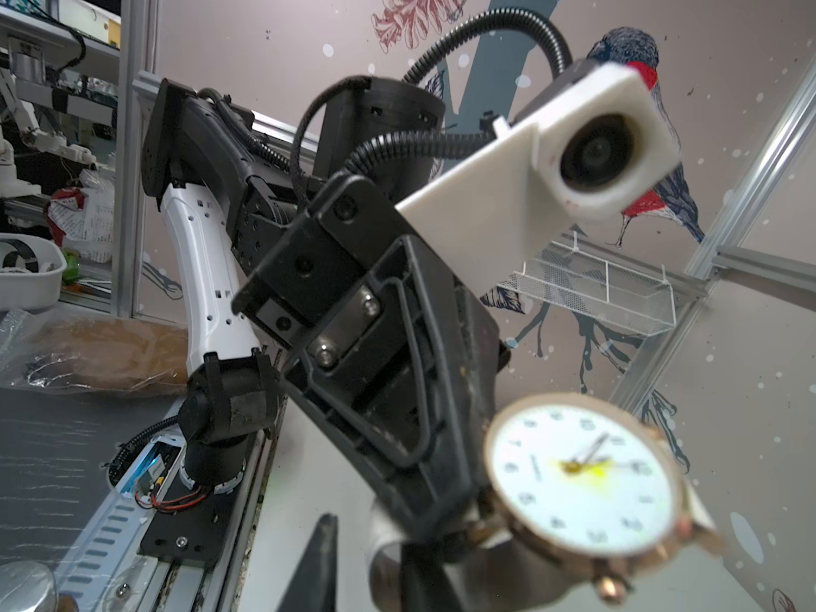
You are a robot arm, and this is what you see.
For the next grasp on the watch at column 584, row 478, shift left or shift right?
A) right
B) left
A

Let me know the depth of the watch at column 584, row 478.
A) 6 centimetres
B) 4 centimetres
A

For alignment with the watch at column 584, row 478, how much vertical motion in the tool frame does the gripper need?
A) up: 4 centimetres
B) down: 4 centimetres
A

